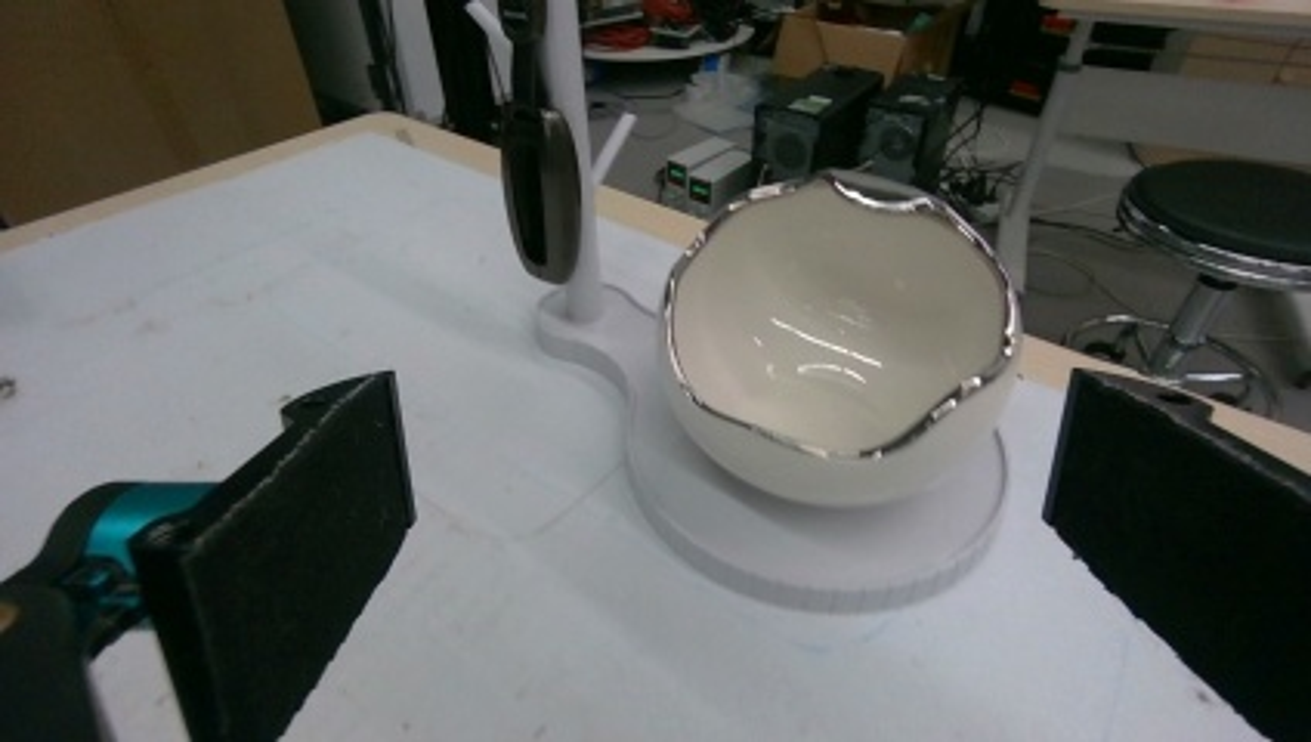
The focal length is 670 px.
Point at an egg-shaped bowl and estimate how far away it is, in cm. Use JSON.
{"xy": [839, 316], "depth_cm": 30.5}
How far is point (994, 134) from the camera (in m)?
2.141
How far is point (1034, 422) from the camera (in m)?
0.326
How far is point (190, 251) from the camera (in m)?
0.465
